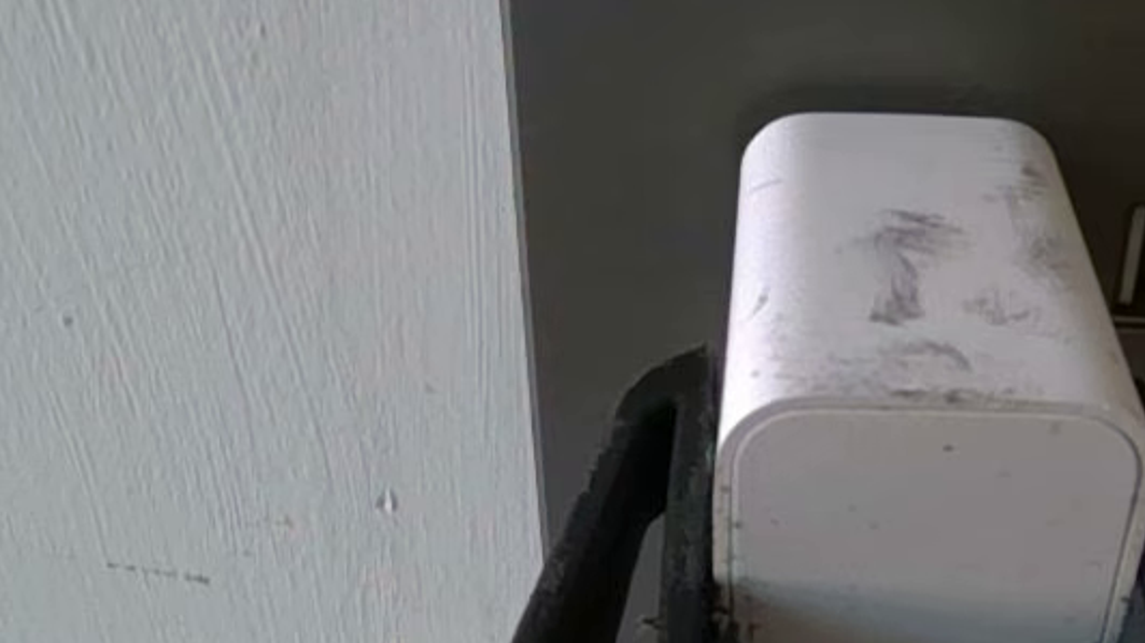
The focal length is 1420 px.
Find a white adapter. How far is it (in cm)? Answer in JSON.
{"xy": [933, 530], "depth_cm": 9.6}
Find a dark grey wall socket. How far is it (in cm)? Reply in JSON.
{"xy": [1008, 56], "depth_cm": 12.9}
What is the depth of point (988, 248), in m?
0.108
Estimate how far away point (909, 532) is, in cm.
9.6
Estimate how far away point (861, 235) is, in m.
0.109
